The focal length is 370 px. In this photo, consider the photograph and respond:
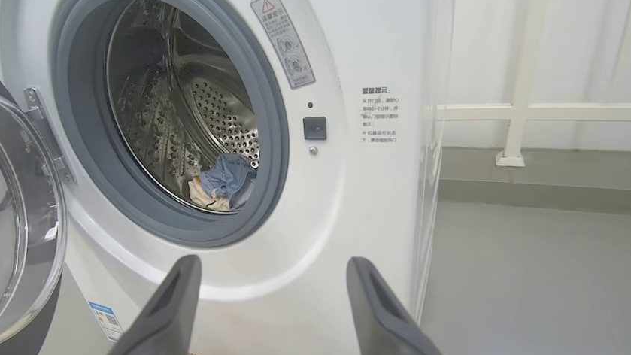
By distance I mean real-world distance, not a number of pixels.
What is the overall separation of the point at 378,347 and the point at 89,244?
60.3 centimetres

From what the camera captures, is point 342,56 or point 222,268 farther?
point 222,268

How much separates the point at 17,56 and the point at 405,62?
48.2 centimetres

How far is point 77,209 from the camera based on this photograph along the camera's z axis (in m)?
0.531

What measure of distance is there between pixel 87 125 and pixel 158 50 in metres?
0.311

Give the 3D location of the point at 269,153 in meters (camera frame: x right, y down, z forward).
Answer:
(-0.049, -0.024, 0.388)

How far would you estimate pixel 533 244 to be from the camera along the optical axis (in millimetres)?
941

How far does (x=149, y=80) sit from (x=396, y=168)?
23.61 inches

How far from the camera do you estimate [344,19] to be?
307mm

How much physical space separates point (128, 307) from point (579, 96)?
1.258 m

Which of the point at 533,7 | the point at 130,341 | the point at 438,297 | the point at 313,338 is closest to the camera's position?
the point at 130,341

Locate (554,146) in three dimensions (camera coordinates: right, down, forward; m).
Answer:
(0.720, -0.088, 1.250)

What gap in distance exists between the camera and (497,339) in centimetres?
67.7

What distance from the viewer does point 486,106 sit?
119.0cm

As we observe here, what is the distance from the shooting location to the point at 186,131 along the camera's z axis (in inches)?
32.09

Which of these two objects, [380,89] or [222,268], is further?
[222,268]

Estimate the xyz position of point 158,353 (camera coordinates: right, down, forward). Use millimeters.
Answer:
(-33, 36, 68)

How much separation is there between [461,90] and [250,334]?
1008mm

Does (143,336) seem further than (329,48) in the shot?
No

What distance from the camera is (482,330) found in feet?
2.290

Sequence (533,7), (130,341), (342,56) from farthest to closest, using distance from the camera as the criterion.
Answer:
(533,7), (342,56), (130,341)

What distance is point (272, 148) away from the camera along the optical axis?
387 mm

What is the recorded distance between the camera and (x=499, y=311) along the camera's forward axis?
0.744 metres
